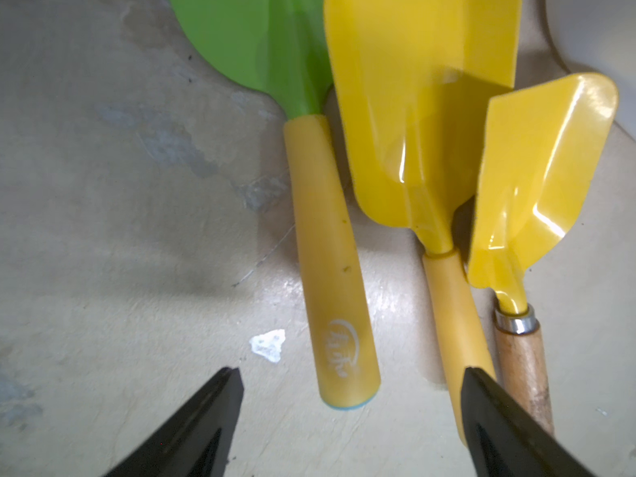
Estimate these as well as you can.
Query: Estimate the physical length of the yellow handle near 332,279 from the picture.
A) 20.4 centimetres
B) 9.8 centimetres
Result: B)
